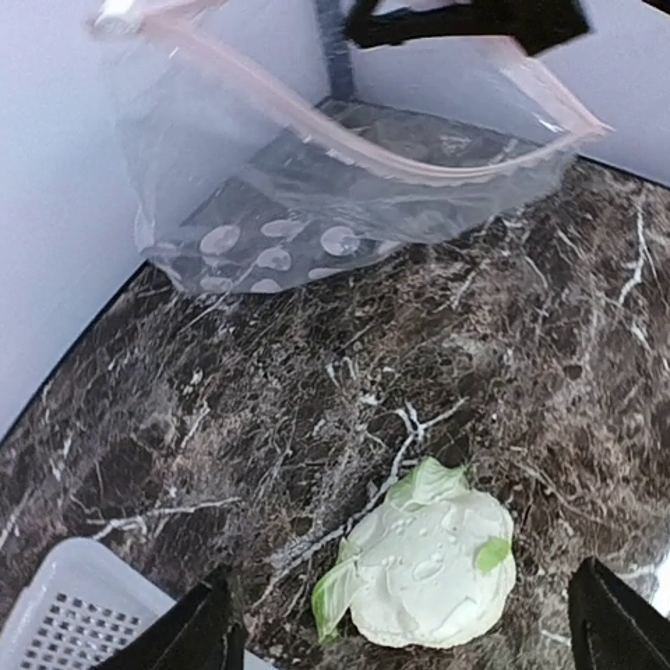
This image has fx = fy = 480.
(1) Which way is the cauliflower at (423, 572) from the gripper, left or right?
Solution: right
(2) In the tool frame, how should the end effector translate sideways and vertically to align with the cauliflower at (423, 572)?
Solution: right 0.011 meters and down 0.119 meters
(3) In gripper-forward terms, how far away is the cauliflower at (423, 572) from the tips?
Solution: approx. 0.097 meters
